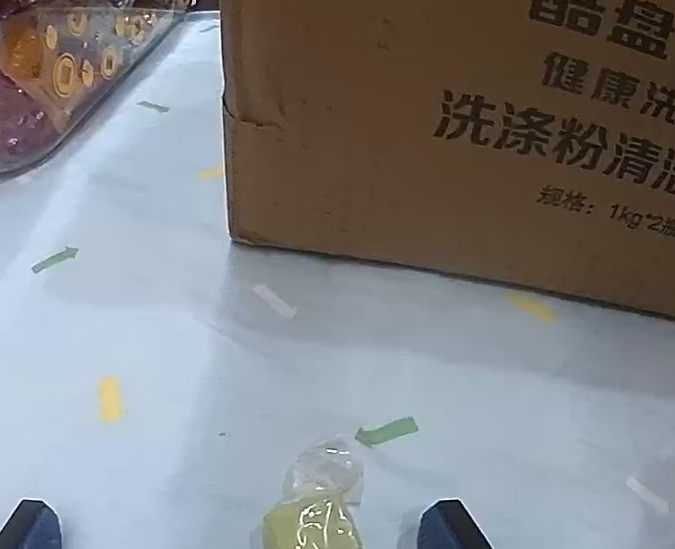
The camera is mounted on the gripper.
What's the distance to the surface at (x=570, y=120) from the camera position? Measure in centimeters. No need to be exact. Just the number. 13
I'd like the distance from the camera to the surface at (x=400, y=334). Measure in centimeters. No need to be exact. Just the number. 16
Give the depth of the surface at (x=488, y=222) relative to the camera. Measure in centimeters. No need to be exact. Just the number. 16
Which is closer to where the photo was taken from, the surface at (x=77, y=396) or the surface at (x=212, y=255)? surface at (x=77, y=396)
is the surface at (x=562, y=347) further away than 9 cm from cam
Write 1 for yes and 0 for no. 1
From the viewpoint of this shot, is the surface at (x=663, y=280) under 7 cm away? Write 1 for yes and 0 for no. 0
